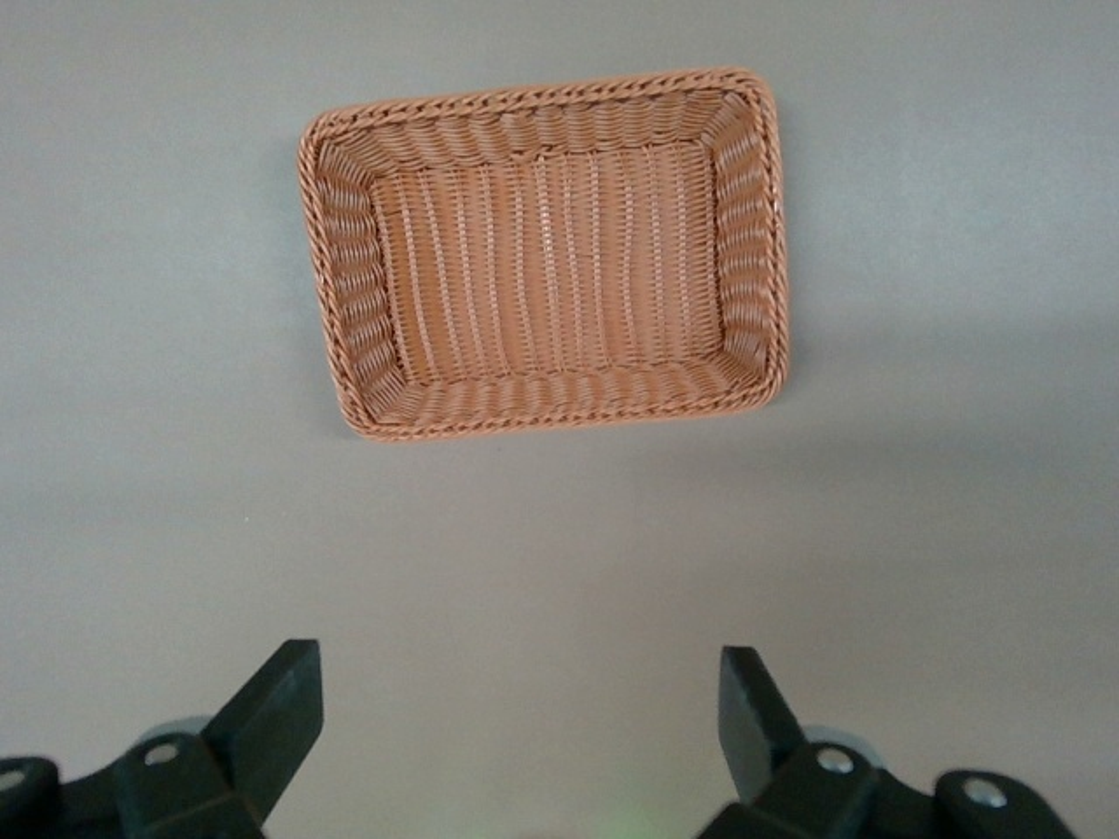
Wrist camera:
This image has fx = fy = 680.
(1) What would you say the width of the reddish-brown wicker basket at 556,254 is?
(1) 83.3 centimetres (2) 44.9 centimetres (3) 24.2 centimetres (4) 13.1 centimetres
Solution: 3
(2) How much length does the reddish-brown wicker basket at 556,254 have?
(1) 51.8 centimetres (2) 78.5 centimetres (3) 22.5 centimetres (4) 34.2 centimetres
Solution: 4
